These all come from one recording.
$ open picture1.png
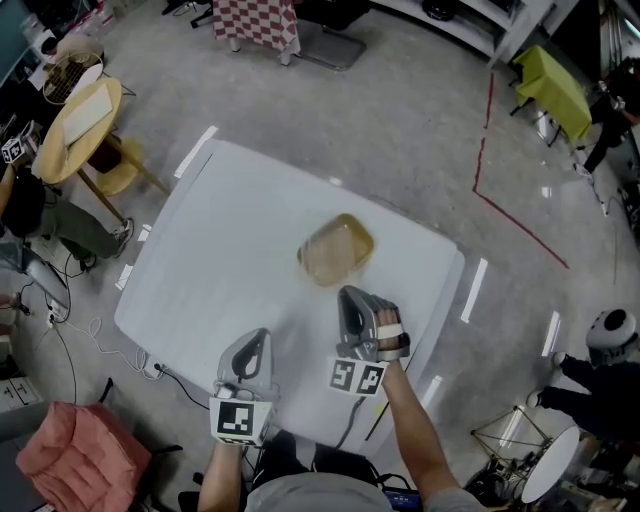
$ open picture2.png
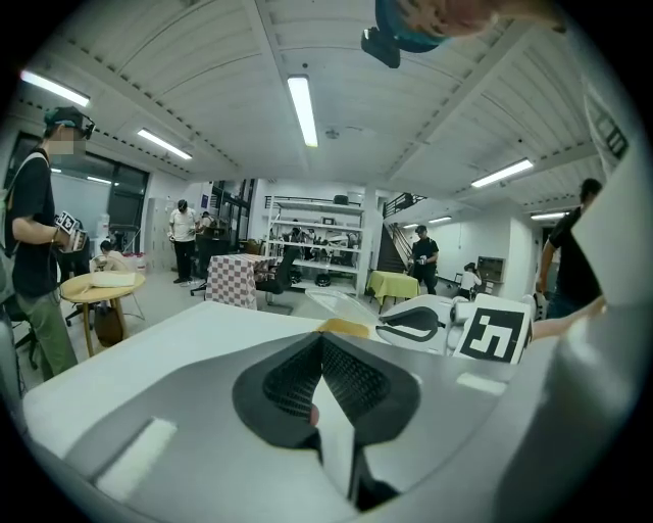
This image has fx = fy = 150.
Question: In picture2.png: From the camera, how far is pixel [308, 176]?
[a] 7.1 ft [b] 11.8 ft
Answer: b

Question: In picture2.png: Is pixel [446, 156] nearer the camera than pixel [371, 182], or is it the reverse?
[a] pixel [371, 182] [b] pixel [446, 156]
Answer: b

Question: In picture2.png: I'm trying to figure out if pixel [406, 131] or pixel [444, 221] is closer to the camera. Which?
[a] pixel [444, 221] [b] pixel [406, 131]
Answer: b

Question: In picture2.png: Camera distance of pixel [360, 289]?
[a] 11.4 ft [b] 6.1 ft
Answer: a

